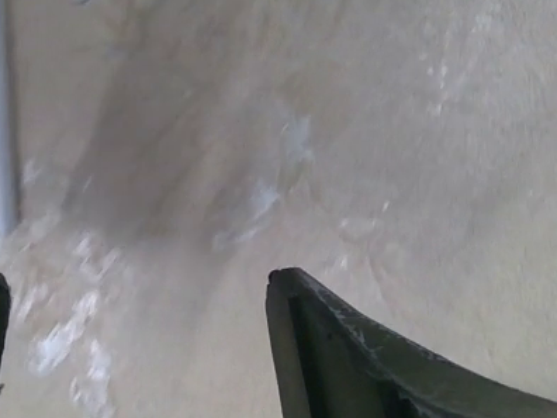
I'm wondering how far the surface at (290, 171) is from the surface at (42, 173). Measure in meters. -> Around 0.068 m.
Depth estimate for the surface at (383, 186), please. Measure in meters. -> The camera is 0.176 m from the surface at (383, 186).
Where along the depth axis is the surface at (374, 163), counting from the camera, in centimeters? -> Around 17.3 cm.
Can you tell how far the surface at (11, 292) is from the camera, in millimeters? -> Estimated at 169 mm.
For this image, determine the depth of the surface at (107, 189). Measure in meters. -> Looks like 0.163 m.
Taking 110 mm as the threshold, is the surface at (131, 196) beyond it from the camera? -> yes
